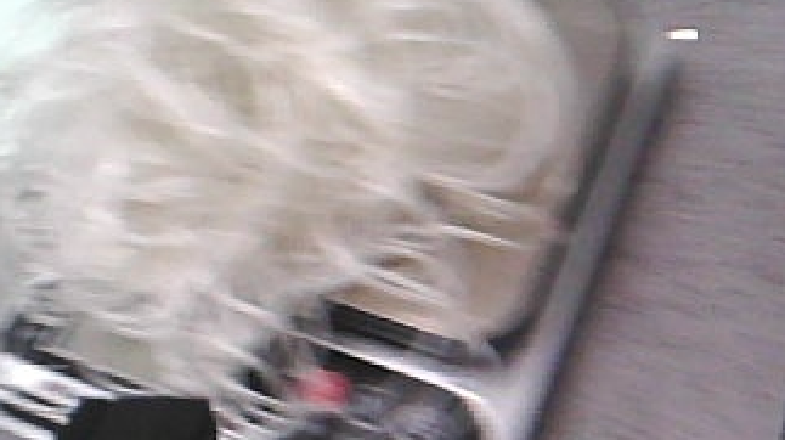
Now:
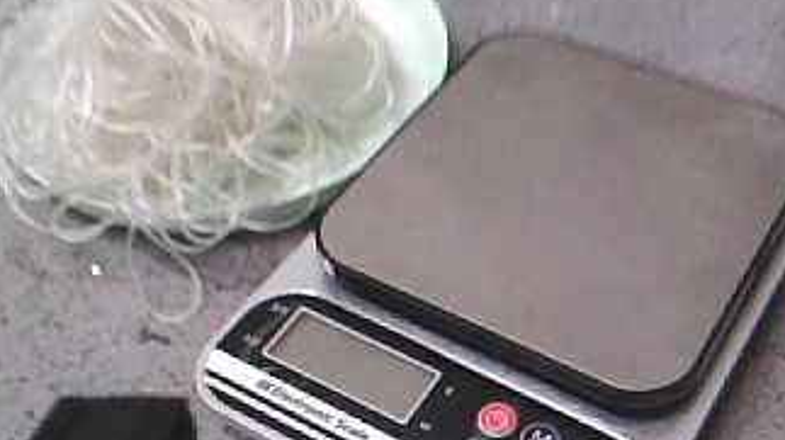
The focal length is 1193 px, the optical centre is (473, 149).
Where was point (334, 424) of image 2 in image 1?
hidden
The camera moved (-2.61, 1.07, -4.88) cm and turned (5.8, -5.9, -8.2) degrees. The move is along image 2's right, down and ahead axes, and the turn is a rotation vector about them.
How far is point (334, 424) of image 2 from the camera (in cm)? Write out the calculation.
In image 1: hidden, so can't triangulate
Depth by eye ≈ 35.9 cm
